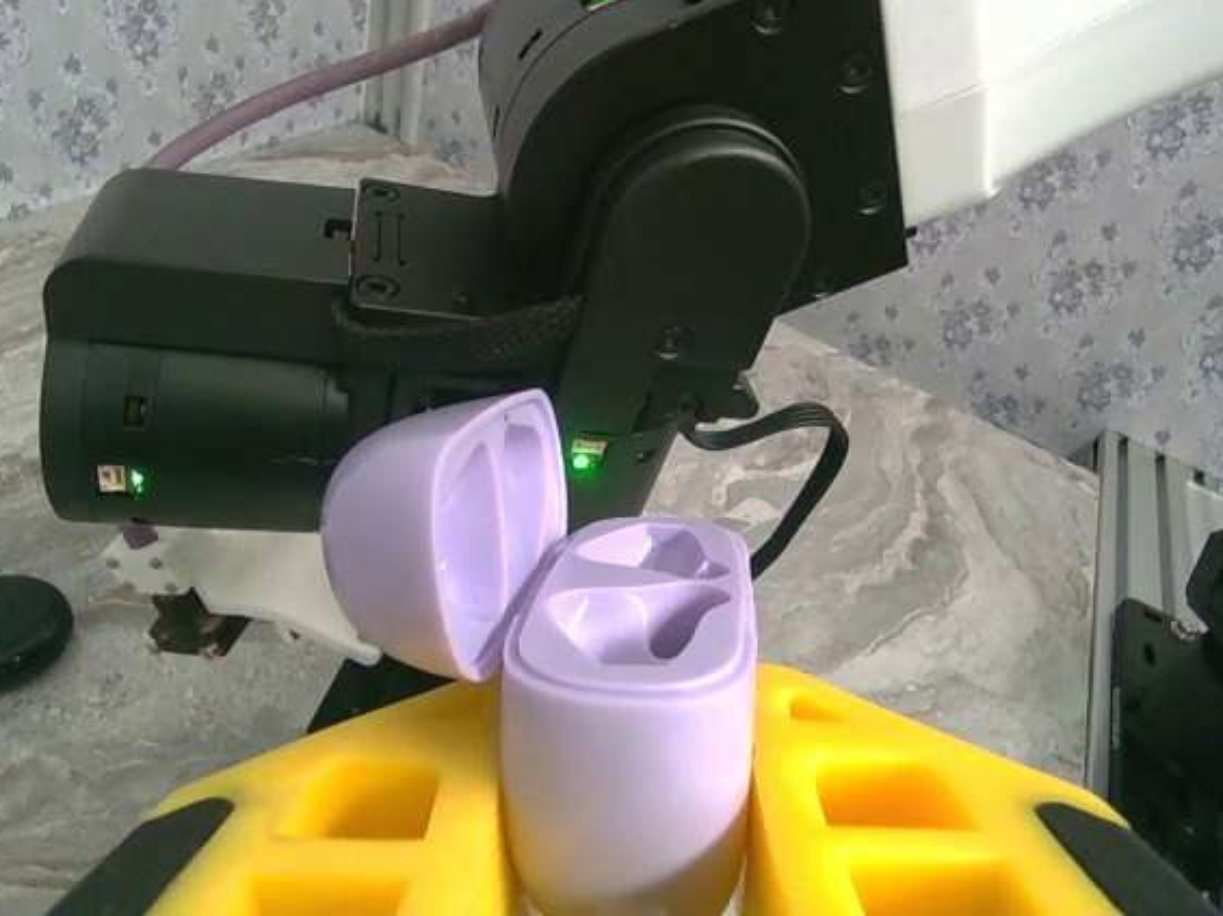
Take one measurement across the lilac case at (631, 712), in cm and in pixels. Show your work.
Physical size ≈ 4.7 cm
Edge pixels: (437, 412), (737, 875)
Apparent size = sqrt((737 - 437)^2 + (875 - 412)^2) = 552 px
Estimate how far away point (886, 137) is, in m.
0.14
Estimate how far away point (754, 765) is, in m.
0.07
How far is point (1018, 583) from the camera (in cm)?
51.0
